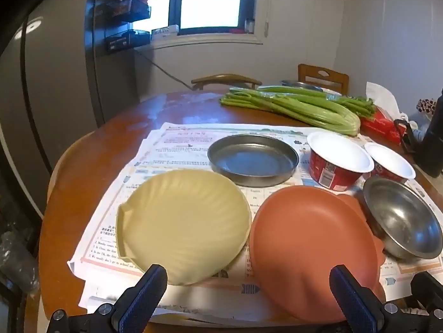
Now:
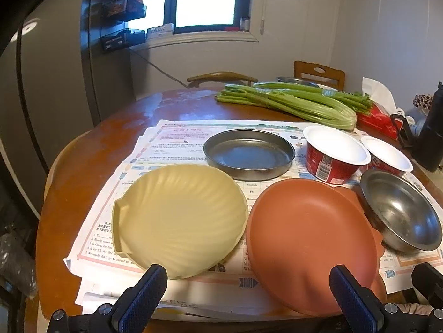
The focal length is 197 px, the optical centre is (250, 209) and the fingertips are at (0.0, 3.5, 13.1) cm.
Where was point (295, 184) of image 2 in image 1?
[298, 191]
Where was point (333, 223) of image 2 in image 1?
[335, 230]
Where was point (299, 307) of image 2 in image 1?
[299, 313]
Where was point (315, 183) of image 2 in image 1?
[318, 190]
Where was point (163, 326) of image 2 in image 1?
[166, 330]
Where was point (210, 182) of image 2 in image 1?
[213, 188]
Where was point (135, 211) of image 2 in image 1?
[139, 216]
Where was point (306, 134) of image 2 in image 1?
[310, 141]
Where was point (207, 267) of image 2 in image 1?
[211, 273]
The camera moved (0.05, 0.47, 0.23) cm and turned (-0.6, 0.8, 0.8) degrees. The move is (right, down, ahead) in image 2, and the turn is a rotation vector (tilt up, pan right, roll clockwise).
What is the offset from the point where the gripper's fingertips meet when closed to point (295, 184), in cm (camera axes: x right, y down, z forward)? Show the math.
Same point in image 1: (298, 191)
Lens distortion: small
Without the rotation = (298, 191) rotated by (0.6, -0.8, -0.8) degrees = (295, 188)
Shift in y = 188 - 184 = 4 px, too small to triangulate
Depth: about 22.4 cm
Right of the camera = (x - centre x) * depth / focal length = (295 - 250) * 22.4 / 197 = 5.1 cm
Down from the camera = (y - centre y) * depth / focal length = (184 - 209) * 22.4 / 197 = -2.8 cm
From the fingertips = (right, down, depth) - fingertips = (5.1, -2.8, 22.4) - (0.0, 3.5, 13.1) = (5.1, -6.3, 9.3) cm
Would the fingertips close on that exact spot? no
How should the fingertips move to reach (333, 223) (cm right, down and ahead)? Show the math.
Same point in image 1: (335, 230)
Lens distortion: small
Without the rotation = (335, 230) rotated by (0.6, -0.8, -0.8) degrees = (332, 227)
Shift in y = 227 - 223 = 4 px, too small to triangulate
Depth: about 21.1 cm
Right of the camera: about 9.5 cm
Down from the camera: about 1.6 cm
From the fingertips = (right, down, depth) - fingertips = (9.5, 1.6, 21.1) - (0.0, 3.5, 13.1) = (9.5, -1.9, 8.0) cm
Would the fingertips close on that exact spot? no
